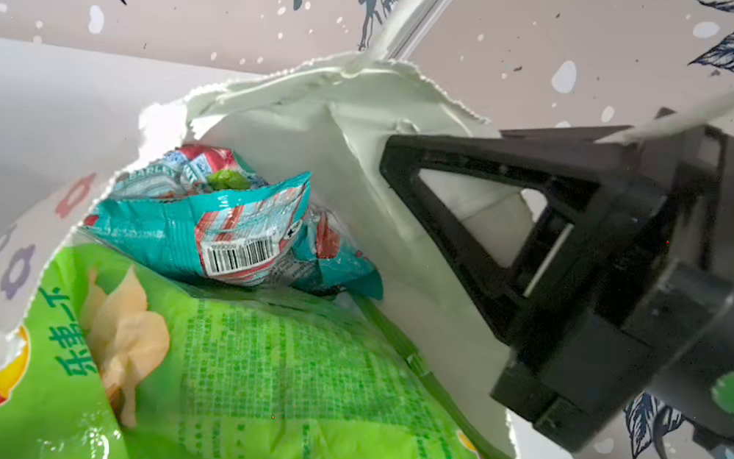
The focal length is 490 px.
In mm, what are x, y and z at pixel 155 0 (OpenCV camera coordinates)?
(-238, -236, 554)

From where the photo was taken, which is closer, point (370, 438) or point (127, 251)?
point (370, 438)

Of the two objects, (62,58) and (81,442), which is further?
(62,58)

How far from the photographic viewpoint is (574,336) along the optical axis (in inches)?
5.55

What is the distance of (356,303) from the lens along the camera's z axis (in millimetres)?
241

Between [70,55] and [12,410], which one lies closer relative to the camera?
[12,410]

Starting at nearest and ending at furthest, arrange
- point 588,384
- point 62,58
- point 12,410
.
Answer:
1. point 12,410
2. point 588,384
3. point 62,58

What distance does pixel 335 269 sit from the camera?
0.790 ft

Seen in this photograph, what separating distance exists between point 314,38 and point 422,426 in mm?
686

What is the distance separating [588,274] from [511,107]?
0.627 meters

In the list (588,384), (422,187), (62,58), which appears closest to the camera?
(588,384)

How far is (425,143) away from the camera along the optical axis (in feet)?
0.616

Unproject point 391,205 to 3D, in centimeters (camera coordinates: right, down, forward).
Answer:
(0.8, -0.8, 21.0)

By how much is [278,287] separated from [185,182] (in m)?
0.061

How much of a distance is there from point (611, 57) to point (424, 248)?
1.842 feet

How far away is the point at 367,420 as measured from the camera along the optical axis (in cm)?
15.1

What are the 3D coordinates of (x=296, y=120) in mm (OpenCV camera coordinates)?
(-30, -40, 206)

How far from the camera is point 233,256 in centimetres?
20.8

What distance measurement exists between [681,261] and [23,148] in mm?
459

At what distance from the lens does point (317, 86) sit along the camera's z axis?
191mm

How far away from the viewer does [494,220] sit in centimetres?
19.3

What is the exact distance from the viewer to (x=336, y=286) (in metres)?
0.245

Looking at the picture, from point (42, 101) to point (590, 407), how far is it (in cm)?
49.4
